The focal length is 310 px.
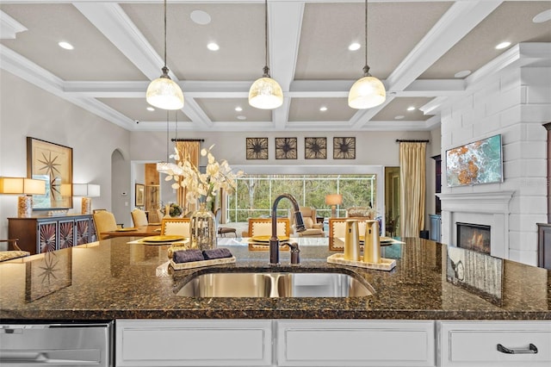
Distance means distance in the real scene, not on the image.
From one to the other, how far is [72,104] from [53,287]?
492 cm

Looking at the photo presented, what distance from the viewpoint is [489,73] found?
3.82 meters

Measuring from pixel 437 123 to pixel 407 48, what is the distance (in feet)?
11.9

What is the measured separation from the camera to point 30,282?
3.75ft

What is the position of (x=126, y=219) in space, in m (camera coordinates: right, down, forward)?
(-3.38, 0.81, 7.03)

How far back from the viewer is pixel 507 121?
12.0 ft

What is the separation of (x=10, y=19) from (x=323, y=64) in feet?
10.5

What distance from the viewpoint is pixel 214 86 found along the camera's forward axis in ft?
14.6

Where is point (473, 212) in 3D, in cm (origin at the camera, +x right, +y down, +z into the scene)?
(275, 40, 428)

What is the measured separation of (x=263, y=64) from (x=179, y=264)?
302 centimetres

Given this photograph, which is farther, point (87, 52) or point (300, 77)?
point (300, 77)

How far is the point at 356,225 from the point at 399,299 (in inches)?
19.1

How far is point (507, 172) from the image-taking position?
3672 millimetres

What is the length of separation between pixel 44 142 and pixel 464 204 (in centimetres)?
602

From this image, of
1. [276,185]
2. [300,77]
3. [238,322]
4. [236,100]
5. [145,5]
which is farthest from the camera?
[276,185]

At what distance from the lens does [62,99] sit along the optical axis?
473 centimetres

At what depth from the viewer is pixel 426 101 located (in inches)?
208

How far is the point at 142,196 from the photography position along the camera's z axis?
9391 millimetres

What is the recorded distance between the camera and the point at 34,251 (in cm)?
366

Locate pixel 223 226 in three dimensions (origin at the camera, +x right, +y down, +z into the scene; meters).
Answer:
(-1.25, 1.02, 7.40)

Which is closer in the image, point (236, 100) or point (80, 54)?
point (80, 54)

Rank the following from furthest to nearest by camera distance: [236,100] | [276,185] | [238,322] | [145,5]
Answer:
[276,185], [236,100], [145,5], [238,322]

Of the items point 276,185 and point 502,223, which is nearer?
point 502,223
